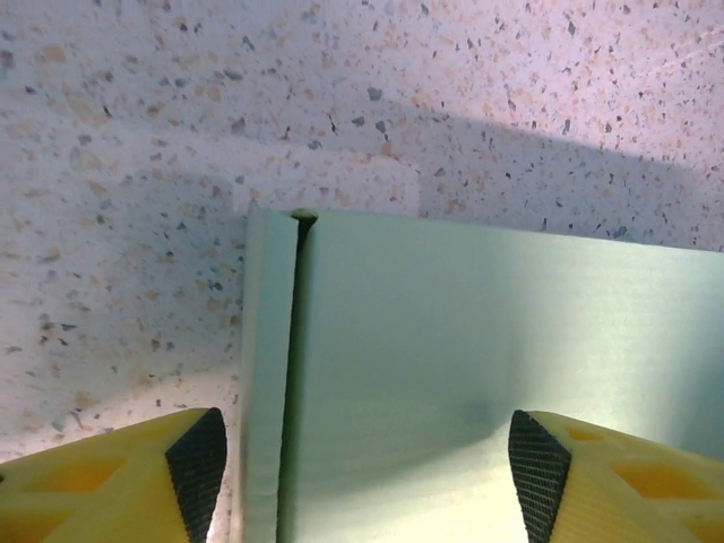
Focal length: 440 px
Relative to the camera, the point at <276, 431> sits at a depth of 7.6 centimeters.
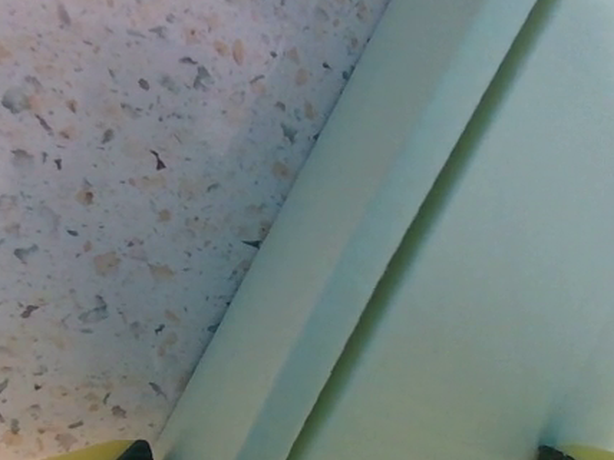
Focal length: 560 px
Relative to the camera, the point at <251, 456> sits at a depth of 6.8 centimeters.
